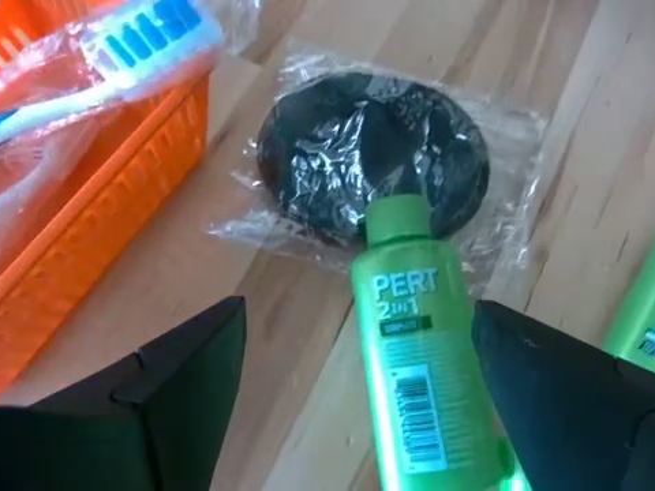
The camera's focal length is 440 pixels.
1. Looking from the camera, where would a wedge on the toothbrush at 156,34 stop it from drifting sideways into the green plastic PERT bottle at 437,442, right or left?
Right
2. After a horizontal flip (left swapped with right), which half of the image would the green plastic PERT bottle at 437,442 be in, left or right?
Left
